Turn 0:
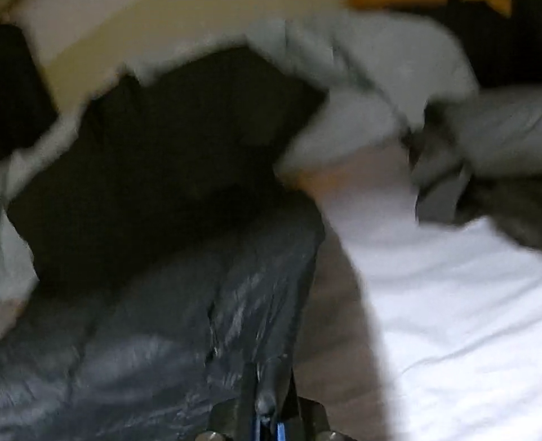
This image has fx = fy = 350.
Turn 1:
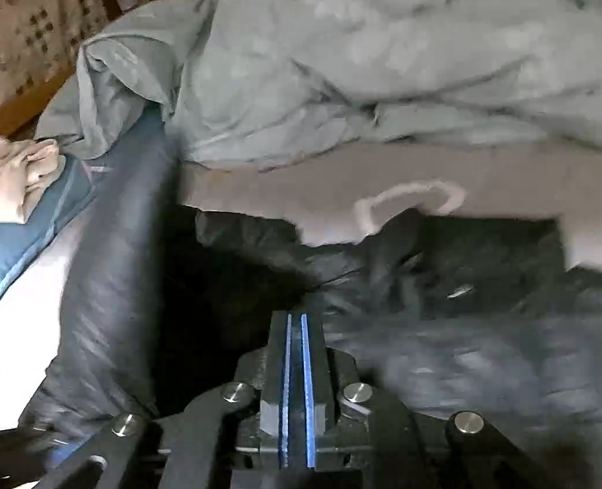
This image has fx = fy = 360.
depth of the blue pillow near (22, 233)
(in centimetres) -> 47.4 cm
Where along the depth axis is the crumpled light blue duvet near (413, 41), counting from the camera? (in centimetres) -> 37.9 cm
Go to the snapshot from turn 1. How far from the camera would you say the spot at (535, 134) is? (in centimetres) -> 36.3 cm
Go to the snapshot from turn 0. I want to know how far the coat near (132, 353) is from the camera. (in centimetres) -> 26.9 cm
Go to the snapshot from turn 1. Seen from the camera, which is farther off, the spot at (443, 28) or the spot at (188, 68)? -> The spot at (188, 68)
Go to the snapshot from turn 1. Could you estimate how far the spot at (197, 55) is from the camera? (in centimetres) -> 60.7 cm
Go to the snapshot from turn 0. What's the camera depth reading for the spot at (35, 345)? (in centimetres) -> 34.1 cm
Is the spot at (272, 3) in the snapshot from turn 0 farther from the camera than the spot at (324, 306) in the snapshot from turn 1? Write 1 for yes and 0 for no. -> 1
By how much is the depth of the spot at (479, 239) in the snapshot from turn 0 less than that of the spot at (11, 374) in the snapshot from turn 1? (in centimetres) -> 4.2 cm
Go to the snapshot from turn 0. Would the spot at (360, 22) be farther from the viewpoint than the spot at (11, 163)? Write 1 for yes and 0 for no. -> 0
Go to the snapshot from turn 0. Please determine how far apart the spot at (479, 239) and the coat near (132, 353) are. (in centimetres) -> 31.8 cm
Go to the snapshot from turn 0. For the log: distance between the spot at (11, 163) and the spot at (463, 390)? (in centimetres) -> 109.8 cm
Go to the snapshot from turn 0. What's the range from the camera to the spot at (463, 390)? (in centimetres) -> 15.4 cm
